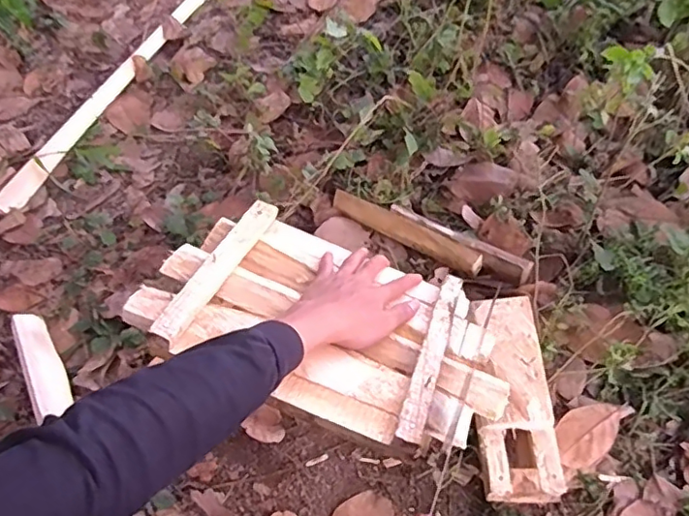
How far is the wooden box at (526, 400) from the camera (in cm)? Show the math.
Endpoints: (488, 301), (526, 503)
True span ≈ 27.5 cm
Apparent span = √((526 − 488)² + (503 − 301)²) = 206 px
Focal length ≈ 570 px
Distance = focal length × true span / apparent span = 570 × 27.5 / 206 = 76.1 cm
